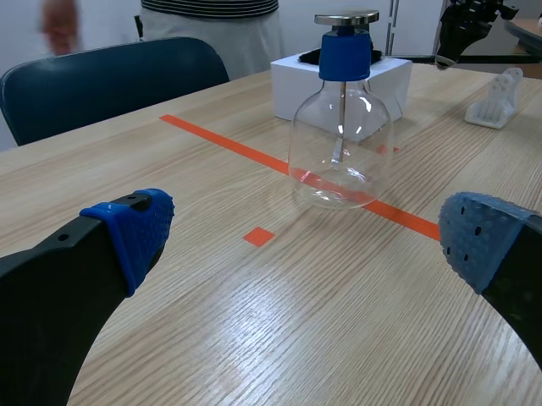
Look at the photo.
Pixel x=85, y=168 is 0.0 inches above the table.
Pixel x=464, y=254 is 4.6 inches above the table.
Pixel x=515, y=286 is 4.7 inches above the table.
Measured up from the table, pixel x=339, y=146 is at 2.6 inches.
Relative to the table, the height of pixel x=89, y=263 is 5.1 inches.
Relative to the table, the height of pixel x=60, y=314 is 5.0 inches.
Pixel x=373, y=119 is 3.3 inches above the table.
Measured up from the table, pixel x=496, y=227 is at 5.1 inches.
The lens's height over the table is 7.2 inches.
